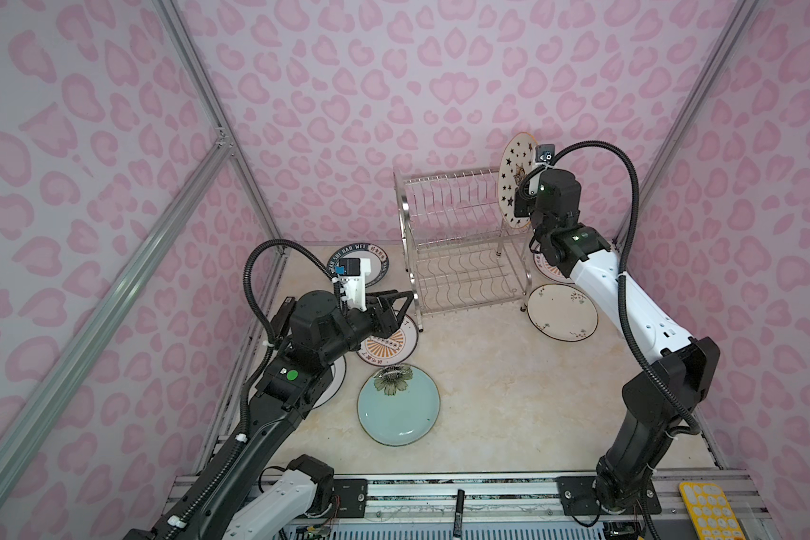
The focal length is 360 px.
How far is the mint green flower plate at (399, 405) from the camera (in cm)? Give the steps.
Endpoints: (356, 405), (442, 405)
Actual span ≈ 20.6 cm
Apparent span = 442 − 356 = 86 px
Distance from the camera = focal length × actual span ÷ apparent span = 360 × 20.6 ÷ 86 = 86.2 cm
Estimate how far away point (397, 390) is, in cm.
89.4
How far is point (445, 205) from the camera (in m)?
1.16
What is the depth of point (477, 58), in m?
0.84
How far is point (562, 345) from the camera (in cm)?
98.4
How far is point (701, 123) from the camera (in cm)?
89.8
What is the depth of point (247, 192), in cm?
106.6
